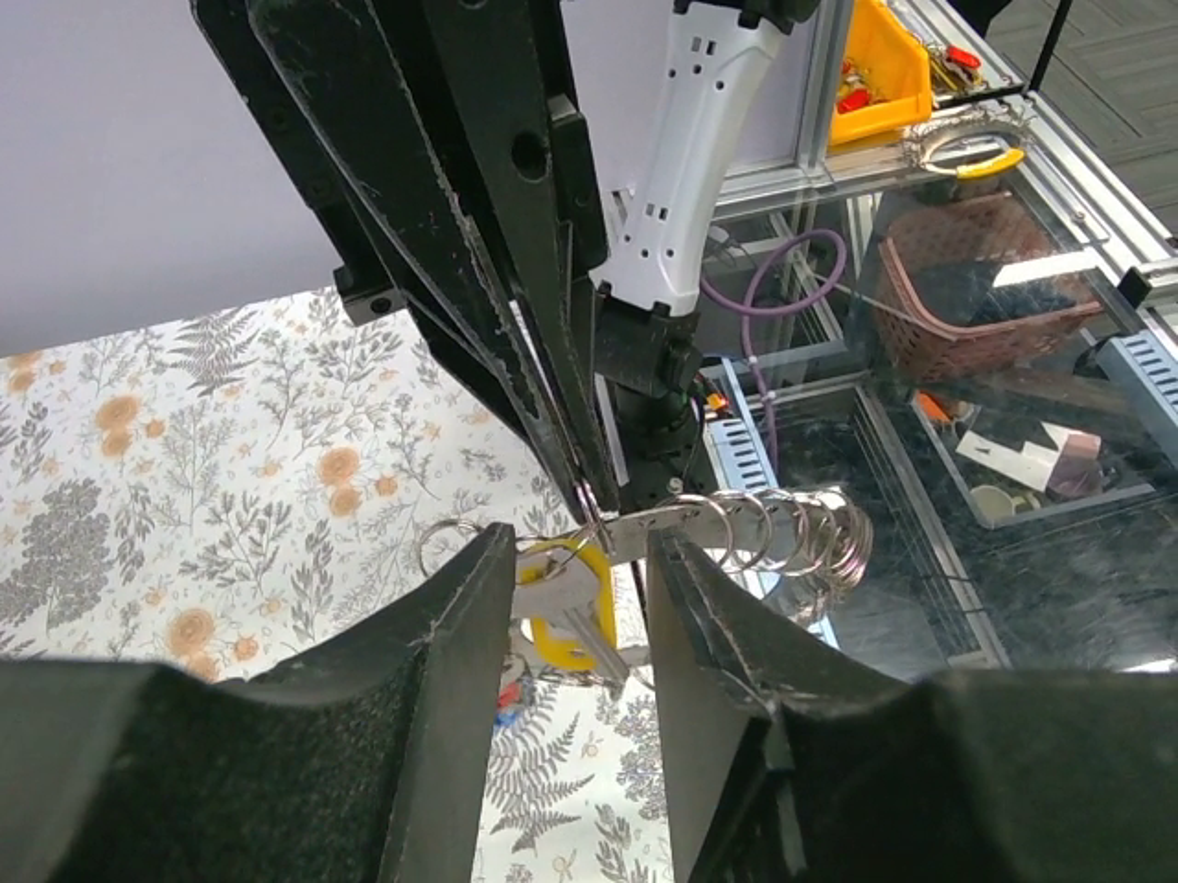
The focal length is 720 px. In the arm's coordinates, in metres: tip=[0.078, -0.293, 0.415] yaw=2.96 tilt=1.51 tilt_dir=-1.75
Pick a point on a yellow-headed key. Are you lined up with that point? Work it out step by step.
Yellow-headed key: at (562, 617)
Where the gripper would land, going straight down: (589, 599)
Gap right in the picture ≈ -0.008 m
Gap up in the picture ≈ 0.000 m
Picture right, in the arm's axes = (cos(yaw), sin(yaw)) = (cos(2.96), sin(2.96)) = (-0.984, 0.181)
Picture up, in the arm's axes = (-sin(yaw), cos(yaw)) = (-0.181, -0.984)
Move = gap right · picture right + gap up · picture up = -0.008 · (-0.984, 0.181) + 0.000 · (-0.181, -0.984) = (0.008, -0.001) m
New position = tip + move = (0.078, -0.293) + (0.008, -0.001) = (0.086, -0.294) m
Distance to move = √(0.008² + (-0.001)²) = 0.008 m
Lined up (within 0.02 m)? 0.008 < 0.02, so yes
